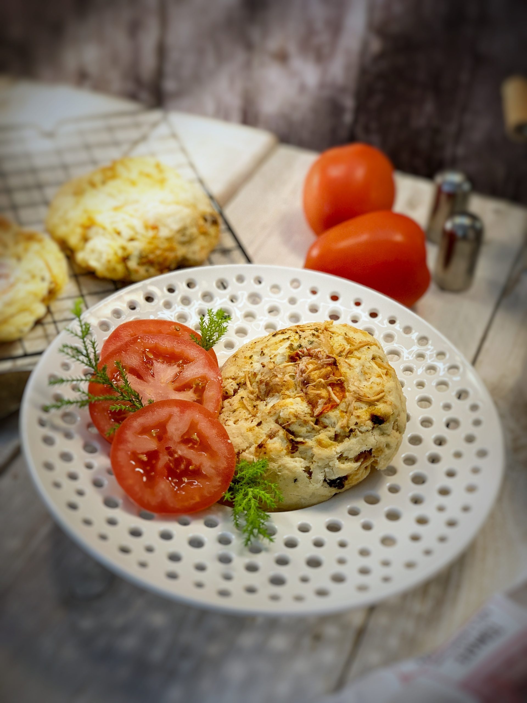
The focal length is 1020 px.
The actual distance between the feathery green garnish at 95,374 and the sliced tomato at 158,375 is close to 3cm.
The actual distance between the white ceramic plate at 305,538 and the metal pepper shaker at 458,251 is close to 28cm.
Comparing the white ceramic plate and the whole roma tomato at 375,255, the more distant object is the whole roma tomato.
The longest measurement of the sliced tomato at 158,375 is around 7cm.
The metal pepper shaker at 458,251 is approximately 3cm in width.
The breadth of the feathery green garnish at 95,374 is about 5cm.
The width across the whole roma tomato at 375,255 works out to 5cm.
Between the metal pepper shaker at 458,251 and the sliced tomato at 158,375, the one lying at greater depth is the metal pepper shaker.
